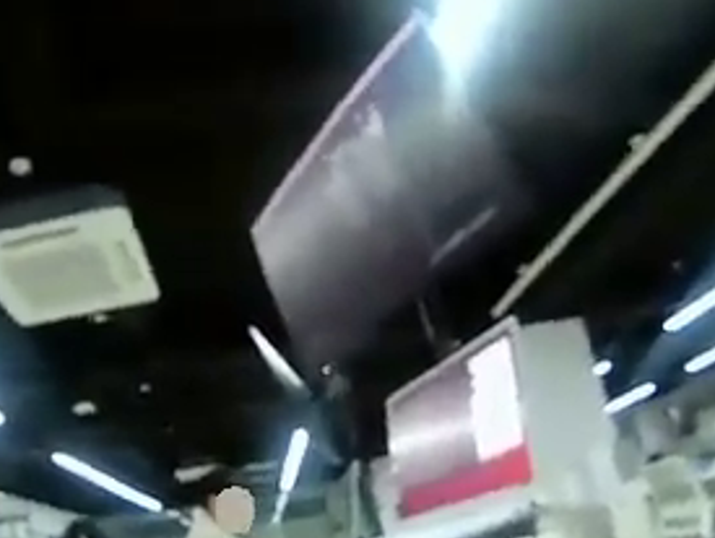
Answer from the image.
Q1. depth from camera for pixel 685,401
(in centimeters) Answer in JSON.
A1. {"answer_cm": 446.0}

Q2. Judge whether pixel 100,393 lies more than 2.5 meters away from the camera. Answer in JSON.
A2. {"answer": true}

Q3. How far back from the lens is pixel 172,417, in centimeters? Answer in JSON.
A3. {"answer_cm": 498.6}

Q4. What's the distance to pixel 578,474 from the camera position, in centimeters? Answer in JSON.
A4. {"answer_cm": 385.2}

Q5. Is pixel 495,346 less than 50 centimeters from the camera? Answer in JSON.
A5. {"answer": false}

